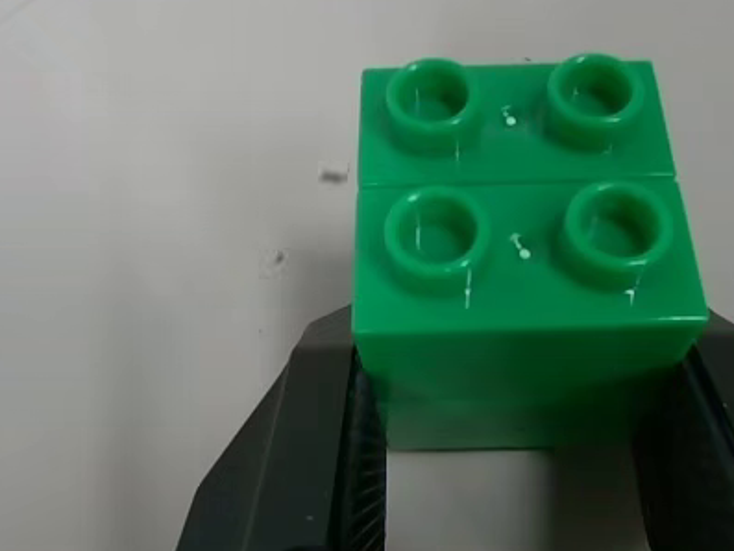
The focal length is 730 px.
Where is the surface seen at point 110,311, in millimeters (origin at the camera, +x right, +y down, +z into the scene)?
(-40, 6, 117)

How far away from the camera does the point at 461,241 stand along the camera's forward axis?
75 mm

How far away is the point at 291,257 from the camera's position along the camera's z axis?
115 mm

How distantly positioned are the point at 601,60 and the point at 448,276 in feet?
0.11

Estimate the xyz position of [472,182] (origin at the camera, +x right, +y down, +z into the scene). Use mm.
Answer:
(12, -10, 79)

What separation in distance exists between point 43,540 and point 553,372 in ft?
0.23

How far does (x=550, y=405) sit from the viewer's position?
8.3cm

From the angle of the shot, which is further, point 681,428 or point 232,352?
point 232,352

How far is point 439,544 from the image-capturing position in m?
0.09

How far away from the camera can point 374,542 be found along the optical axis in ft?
0.25

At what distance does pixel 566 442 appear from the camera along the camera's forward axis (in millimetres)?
88

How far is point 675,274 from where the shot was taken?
0.225 feet

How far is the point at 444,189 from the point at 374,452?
30mm

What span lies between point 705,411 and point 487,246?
0.085 feet

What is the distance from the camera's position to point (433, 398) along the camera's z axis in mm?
83

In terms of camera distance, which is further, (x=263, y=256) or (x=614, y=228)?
(x=263, y=256)

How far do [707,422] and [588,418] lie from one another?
0.072ft

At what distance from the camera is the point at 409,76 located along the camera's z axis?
0.280 ft

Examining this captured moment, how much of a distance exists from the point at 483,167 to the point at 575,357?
23 mm

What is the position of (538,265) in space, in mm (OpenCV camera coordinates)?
(17, -1, 72)
